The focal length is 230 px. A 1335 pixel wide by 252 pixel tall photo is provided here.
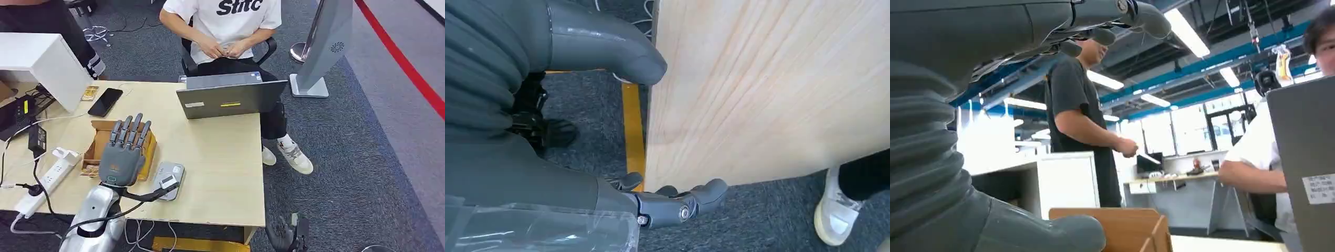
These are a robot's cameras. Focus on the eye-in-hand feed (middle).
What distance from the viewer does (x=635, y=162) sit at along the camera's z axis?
0.75 metres

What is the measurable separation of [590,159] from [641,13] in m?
0.70

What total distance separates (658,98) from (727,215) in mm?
647

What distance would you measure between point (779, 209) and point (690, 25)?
813 mm

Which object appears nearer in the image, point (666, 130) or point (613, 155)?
point (666, 130)

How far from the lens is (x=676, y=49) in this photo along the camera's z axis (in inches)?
5.58

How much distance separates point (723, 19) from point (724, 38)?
0.049 feet

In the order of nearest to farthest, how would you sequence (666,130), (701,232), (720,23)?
(720,23) < (666,130) < (701,232)

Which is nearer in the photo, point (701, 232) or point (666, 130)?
point (666, 130)

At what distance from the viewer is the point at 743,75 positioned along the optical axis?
181mm

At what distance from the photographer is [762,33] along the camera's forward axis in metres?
0.14

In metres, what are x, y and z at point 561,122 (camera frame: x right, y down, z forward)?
(-0.346, -0.018, 0.739)

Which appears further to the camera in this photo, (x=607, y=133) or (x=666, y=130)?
(x=607, y=133)

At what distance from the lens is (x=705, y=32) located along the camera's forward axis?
0.13m

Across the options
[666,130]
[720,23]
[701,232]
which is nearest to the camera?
[720,23]

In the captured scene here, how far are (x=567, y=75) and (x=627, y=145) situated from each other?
1.132ft

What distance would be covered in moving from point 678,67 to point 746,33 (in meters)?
0.05

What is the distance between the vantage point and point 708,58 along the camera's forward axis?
15.5cm

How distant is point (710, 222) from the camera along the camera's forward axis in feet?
2.32

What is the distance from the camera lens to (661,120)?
9.01 inches

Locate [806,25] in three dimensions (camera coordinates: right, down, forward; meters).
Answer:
(0.087, -0.064, 0.141)

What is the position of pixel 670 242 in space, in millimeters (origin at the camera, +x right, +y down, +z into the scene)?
(7, 337, 660)

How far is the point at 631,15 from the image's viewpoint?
100.4cm
